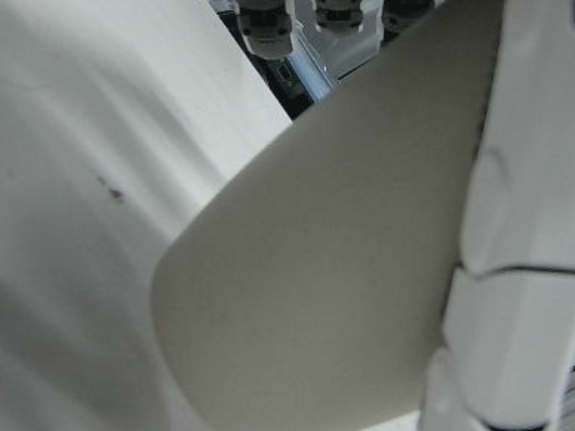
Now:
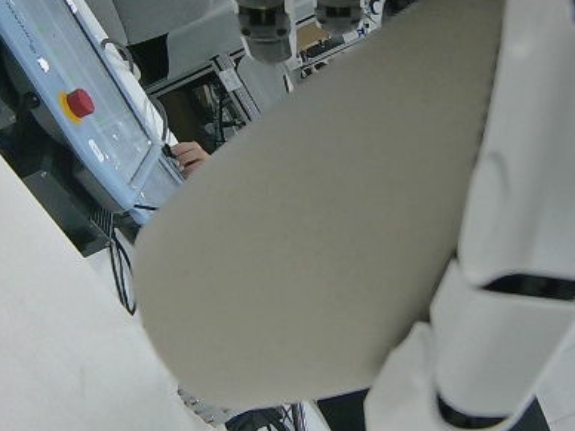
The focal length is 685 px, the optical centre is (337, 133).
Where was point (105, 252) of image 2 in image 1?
hidden
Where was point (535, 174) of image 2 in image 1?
moved
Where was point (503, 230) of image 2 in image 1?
moved
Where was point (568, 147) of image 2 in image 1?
moved
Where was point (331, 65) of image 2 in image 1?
moved
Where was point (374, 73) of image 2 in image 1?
moved
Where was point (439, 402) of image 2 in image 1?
on the gripper
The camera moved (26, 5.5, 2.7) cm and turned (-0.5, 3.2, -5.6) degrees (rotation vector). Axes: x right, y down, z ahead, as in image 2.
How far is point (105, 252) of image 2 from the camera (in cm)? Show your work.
Match in image 1: hidden, so can't triangulate
Estimated depth ≈ 85.1 cm
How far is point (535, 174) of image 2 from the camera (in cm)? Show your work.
Match in image 1: it moved, so can't triangulate
Estimated depth ≈ 8.2 cm
